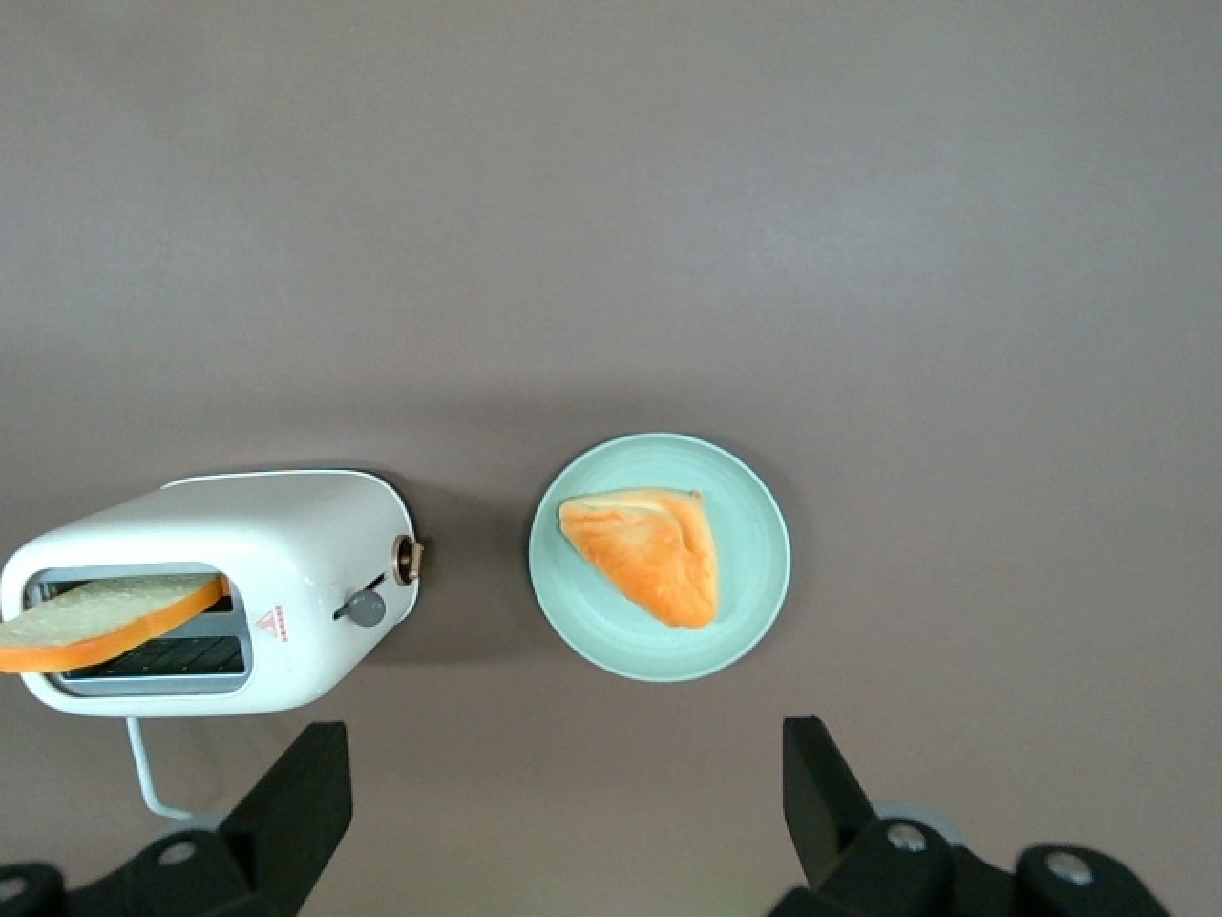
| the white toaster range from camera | 457 millimeters |
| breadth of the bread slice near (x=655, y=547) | 98 millimeters |
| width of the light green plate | 201 millimeters |
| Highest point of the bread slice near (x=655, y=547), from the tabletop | 50 millimeters |
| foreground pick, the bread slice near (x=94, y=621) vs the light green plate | the bread slice |
